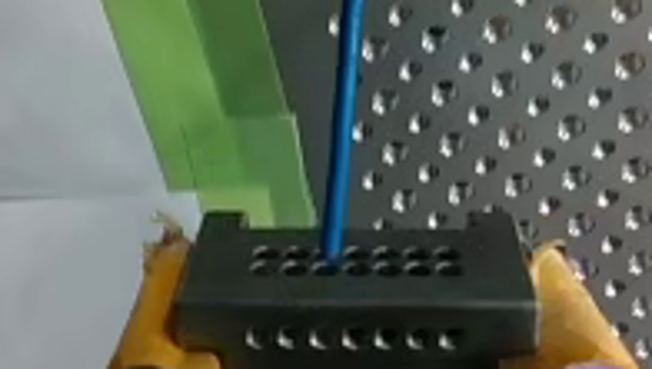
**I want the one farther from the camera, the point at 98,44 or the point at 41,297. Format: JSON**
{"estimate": "point at 41,297"}

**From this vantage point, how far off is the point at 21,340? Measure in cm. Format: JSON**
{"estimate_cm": 41.9}

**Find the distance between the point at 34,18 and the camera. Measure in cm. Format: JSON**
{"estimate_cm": 33.1}

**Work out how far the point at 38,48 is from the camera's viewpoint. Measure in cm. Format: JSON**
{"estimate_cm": 33.7}

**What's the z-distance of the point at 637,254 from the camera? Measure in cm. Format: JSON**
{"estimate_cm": 36.8}

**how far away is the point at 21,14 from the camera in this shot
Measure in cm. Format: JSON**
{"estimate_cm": 33.1}

